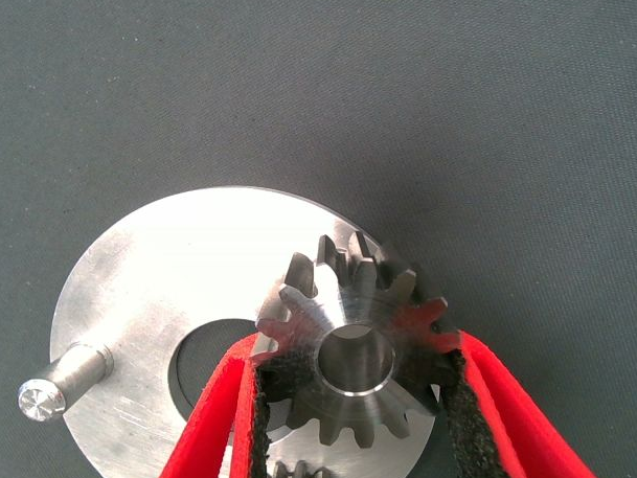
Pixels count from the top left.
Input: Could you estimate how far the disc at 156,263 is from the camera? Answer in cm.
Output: ~12.9 centimetres.
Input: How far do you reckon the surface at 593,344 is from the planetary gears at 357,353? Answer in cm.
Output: ~9.8 centimetres.
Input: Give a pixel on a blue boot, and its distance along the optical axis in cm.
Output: Not in this picture.
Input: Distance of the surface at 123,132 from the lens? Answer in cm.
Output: ~12.8 centimetres.
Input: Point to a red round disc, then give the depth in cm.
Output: Red round disc not visible.
